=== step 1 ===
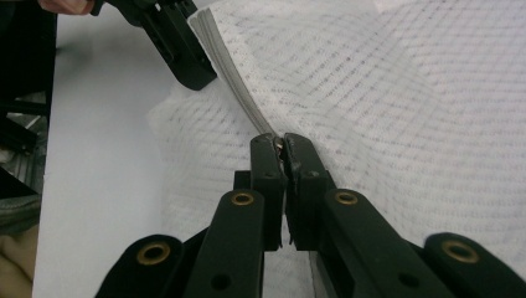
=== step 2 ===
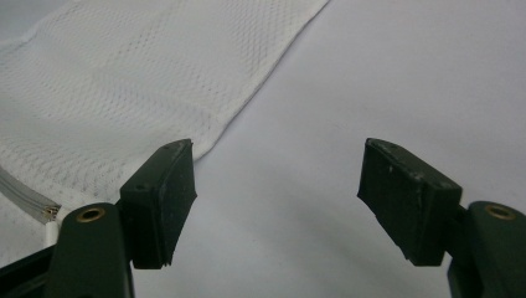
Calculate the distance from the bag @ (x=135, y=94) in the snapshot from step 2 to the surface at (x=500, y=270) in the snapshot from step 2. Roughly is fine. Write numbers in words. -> twenty-three centimetres
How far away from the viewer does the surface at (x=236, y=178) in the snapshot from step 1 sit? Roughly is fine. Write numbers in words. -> nine centimetres
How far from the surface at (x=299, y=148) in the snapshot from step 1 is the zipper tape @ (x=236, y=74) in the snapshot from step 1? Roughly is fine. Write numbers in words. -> five centimetres
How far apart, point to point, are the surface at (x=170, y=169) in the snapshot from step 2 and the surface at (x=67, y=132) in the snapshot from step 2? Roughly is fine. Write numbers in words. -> seventeen centimetres
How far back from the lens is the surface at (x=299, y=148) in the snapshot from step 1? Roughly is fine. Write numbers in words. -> nine centimetres
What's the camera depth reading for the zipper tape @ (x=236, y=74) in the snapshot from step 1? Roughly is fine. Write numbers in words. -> twelve centimetres
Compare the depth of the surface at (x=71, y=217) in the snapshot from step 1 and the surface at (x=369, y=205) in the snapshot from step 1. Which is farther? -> the surface at (x=71, y=217) in the snapshot from step 1
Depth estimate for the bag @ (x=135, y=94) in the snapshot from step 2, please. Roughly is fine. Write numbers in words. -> twenty-one centimetres
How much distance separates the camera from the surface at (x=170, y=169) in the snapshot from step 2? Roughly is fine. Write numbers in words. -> eight centimetres
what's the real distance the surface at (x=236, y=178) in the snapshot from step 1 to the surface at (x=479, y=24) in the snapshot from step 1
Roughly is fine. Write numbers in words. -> eighteen centimetres
